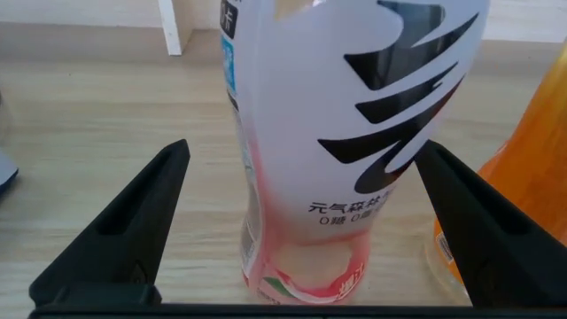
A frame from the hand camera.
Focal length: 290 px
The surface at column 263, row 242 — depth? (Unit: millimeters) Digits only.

110

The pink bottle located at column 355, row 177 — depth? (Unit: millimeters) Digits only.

77

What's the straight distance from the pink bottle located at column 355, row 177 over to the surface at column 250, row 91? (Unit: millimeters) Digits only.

35

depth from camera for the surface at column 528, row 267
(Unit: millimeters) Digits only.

67

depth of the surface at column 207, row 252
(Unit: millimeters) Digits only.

195

